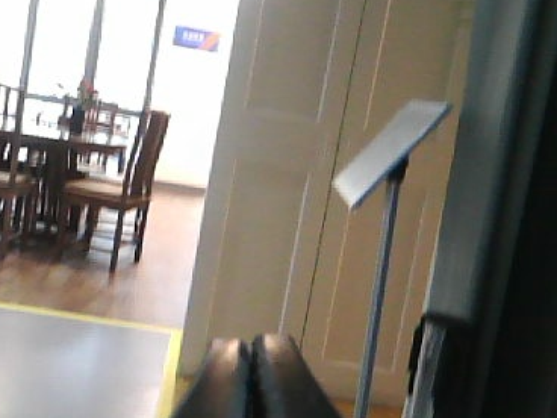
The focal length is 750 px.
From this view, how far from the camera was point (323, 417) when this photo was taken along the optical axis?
93mm

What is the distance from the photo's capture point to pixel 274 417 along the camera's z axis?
0.094m

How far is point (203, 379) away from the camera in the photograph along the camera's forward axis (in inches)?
3.99

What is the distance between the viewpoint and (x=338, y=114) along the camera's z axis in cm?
263.9

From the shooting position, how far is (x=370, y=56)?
8.536 feet

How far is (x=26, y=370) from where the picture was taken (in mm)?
2871

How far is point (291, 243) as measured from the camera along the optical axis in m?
2.741

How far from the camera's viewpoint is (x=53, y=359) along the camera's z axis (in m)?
3.006
